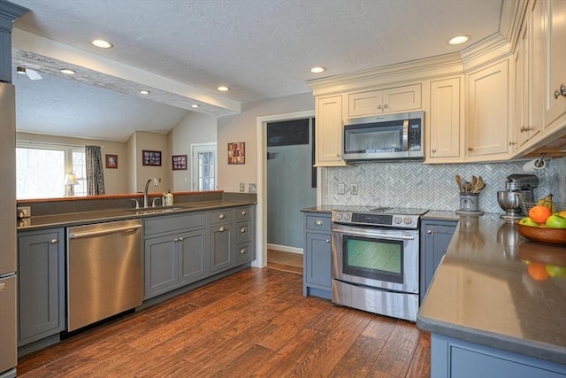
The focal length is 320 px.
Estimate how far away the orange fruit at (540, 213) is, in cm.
149.8
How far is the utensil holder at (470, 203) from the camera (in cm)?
285.7
